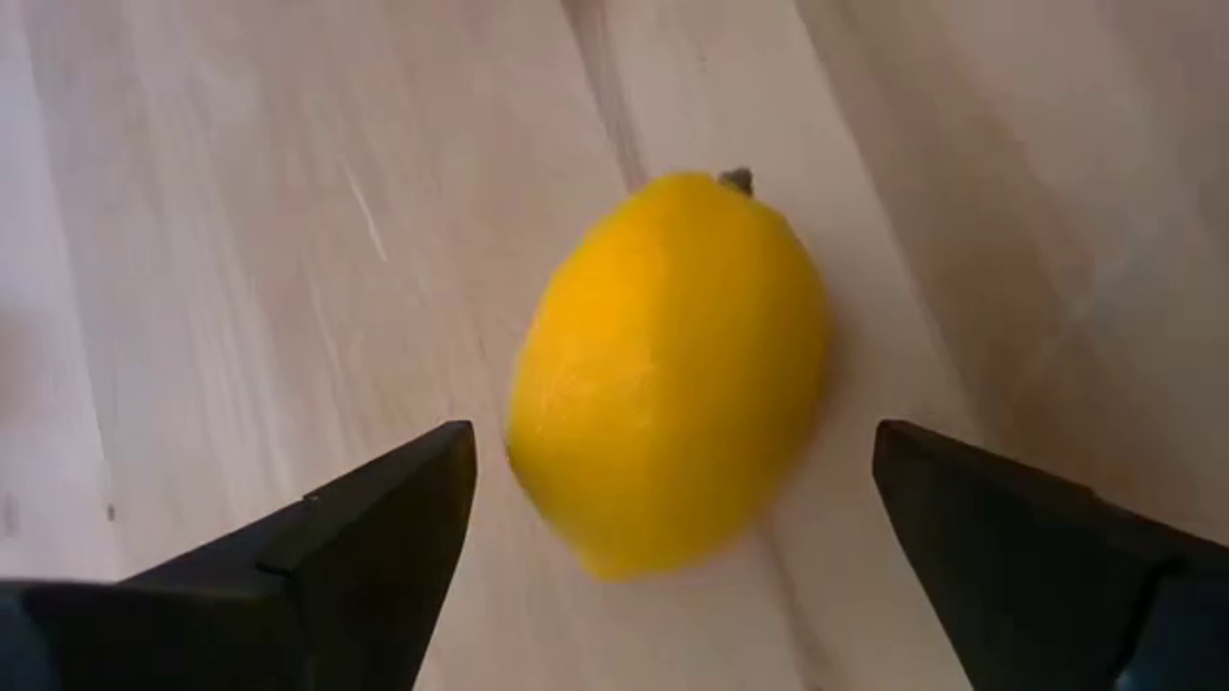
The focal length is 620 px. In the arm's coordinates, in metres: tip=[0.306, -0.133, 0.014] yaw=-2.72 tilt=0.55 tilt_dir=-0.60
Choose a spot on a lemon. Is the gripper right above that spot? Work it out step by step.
Lemon: at (667, 377)
Where the gripper would land: (676, 460)
Gap right in the picture ≈ 0.003 m
Gap up in the picture ≈ 0.013 m
Picture right, in the arm's axes = (cos(yaw), sin(yaw)) = (cos(-2.72), sin(-2.72)) = (-0.912, -0.409)
Picture up, in the arm's axes = (-sin(yaw), cos(yaw)) = (0.409, -0.912)
Move = gap right × picture right + gap up × picture up = 0.003 × (-0.912, -0.409) + 0.013 × (0.409, -0.912) = (0.003, -0.013) m
Target = tip + move = (0.306, -0.133) + (0.003, -0.013) = (0.309, -0.146) m
Distance to move = √(0.003² + (-0.013)²) = 0.013 m
Lined up (within 0.02 m)? 0.013 < 0.02, so yes
